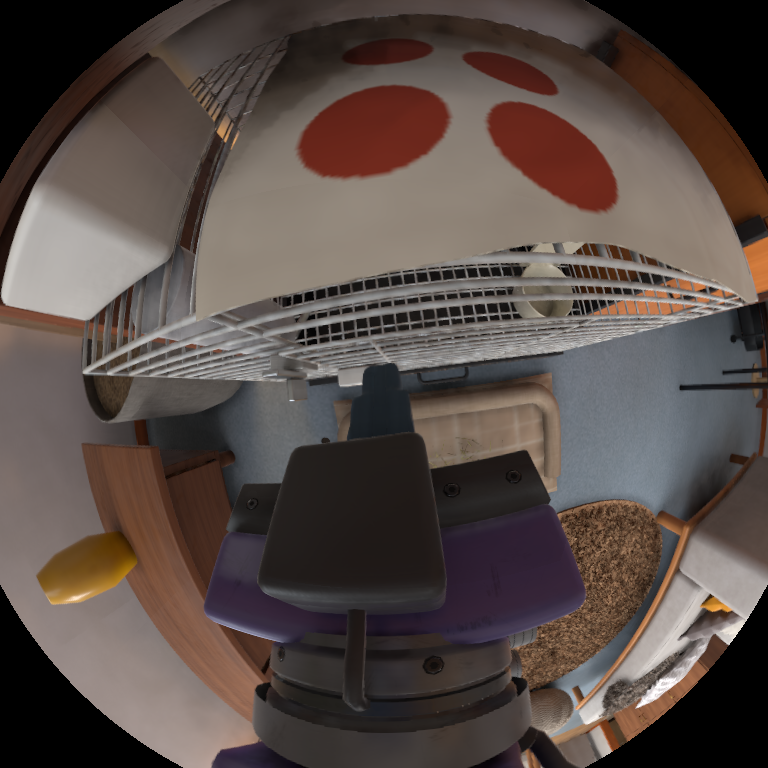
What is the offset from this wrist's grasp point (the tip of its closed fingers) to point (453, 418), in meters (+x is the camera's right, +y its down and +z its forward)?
(0.154, 0.077, 0.405)

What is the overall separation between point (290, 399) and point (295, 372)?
2.2cm

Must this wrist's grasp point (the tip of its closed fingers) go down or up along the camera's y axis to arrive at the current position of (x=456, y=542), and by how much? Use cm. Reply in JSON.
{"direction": "down", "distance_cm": 3.6}

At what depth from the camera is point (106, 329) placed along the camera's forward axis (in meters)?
0.091

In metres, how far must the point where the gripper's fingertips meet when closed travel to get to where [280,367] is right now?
0.091

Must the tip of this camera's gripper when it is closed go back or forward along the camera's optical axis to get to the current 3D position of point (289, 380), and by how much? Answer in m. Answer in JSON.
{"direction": "forward", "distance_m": 0.039}

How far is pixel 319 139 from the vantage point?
0.249ft

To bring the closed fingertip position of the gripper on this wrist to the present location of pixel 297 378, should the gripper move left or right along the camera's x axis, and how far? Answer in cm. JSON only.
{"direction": "left", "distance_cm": 7.3}

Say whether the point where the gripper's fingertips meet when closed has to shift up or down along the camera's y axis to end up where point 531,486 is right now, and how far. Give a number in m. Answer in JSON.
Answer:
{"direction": "down", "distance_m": 0.027}

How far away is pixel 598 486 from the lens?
1.866ft

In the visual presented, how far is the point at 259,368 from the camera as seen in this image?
247 mm

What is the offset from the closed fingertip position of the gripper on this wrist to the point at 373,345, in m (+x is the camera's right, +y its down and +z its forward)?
(-0.007, -0.024, 0.002)

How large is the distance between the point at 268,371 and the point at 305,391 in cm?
5.7

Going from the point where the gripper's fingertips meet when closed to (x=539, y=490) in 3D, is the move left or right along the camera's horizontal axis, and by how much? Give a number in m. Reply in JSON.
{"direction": "right", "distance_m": 0.041}

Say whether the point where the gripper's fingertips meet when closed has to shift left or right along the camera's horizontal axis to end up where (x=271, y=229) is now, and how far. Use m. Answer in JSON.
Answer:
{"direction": "left", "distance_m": 0.041}

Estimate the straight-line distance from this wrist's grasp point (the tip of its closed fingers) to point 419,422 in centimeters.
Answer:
43.1

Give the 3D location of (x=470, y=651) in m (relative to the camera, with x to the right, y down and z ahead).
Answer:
(0.016, 0.051, 0.029)

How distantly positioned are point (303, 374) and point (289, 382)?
17mm

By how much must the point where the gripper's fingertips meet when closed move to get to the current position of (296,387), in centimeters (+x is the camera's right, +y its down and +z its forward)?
(-7.1, 0.3, 4.5)

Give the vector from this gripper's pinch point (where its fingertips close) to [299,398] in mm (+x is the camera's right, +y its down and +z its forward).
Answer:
(-70, 12, 49)
